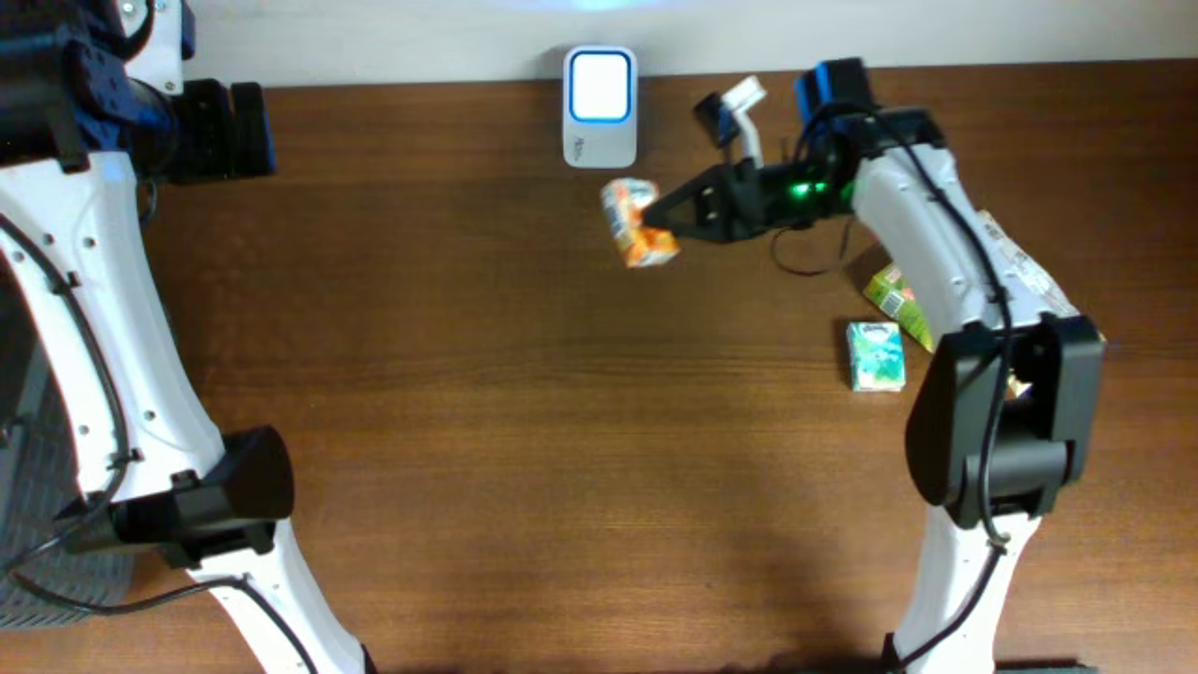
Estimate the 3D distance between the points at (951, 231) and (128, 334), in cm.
49.8
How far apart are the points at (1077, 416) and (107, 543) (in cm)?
55.9
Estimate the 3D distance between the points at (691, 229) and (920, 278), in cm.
22.1
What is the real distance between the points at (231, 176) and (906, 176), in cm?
47.4
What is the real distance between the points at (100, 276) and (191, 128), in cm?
19.0
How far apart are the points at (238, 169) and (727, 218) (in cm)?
38.6
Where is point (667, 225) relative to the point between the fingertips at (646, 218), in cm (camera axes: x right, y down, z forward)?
1.8, 0.8, -0.8
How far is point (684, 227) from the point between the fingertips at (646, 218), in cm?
3.5
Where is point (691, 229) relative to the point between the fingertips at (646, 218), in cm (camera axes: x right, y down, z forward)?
3.8, 1.2, -1.4
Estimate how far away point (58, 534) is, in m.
0.450
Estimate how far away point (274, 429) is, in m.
0.557
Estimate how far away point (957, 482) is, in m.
0.527
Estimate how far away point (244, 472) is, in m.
0.489
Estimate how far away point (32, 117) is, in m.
0.407
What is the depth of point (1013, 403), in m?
0.549
